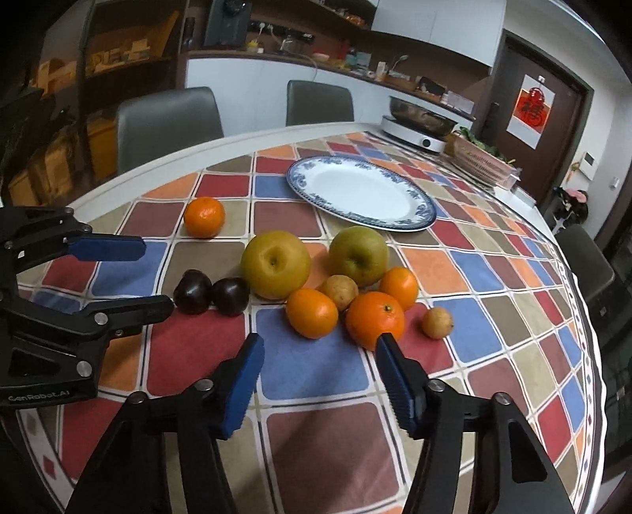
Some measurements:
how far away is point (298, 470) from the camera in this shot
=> 10 centimeters
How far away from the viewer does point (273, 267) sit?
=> 15 centimeters
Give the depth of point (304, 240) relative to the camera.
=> 23 centimeters
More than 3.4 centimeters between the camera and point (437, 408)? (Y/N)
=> Y
